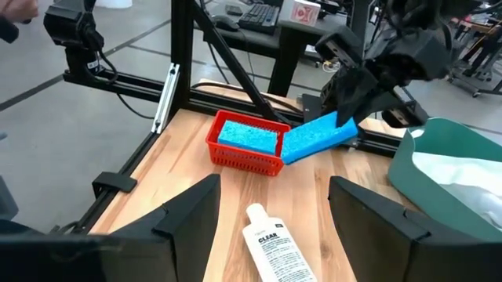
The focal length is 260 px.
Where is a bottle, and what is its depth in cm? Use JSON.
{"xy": [276, 254], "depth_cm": 32.6}
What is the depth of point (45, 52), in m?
2.480
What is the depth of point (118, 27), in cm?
336.1
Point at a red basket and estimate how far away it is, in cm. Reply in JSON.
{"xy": [229, 156], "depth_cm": 45.8}
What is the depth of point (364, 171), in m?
0.549
